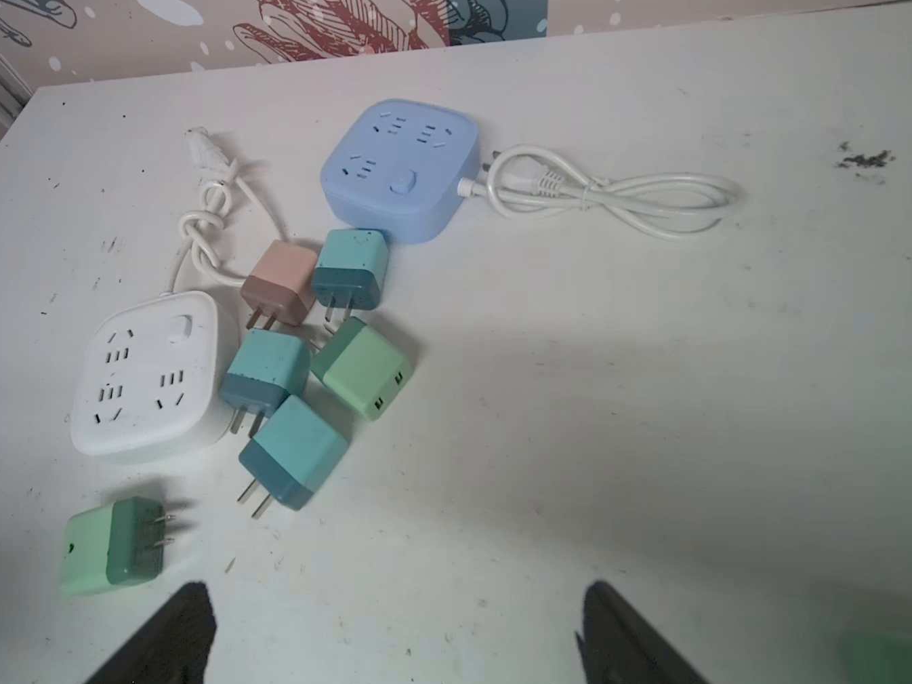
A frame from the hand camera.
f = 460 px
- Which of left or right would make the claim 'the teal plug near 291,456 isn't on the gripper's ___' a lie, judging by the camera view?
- left
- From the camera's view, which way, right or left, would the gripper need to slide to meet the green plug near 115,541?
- left
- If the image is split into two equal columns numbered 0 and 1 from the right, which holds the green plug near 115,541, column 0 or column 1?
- column 1
